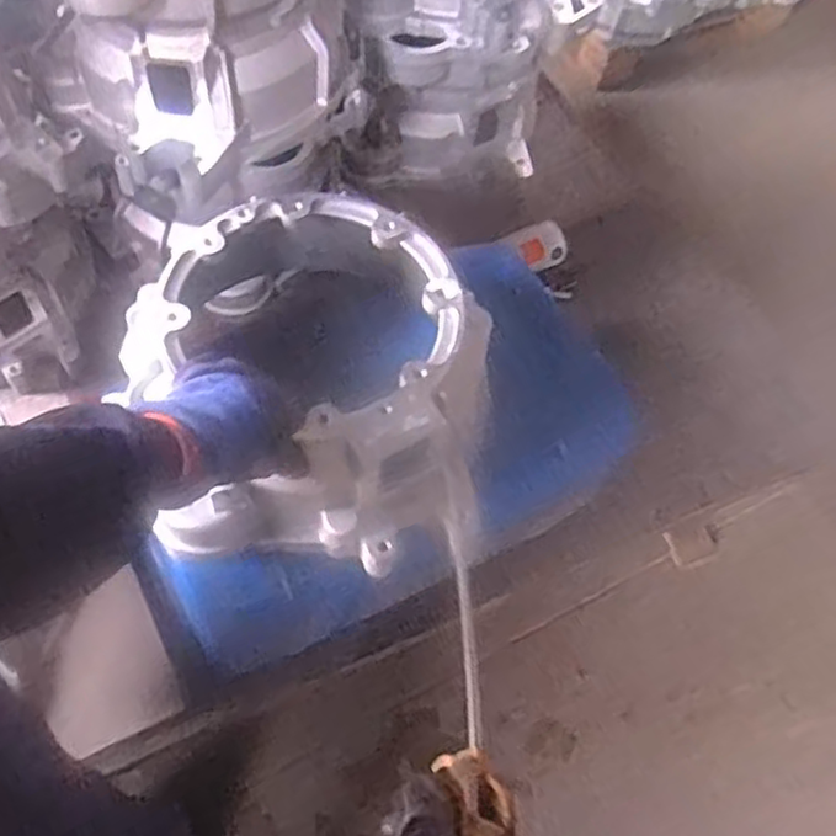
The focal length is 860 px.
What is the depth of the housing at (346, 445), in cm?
73.3
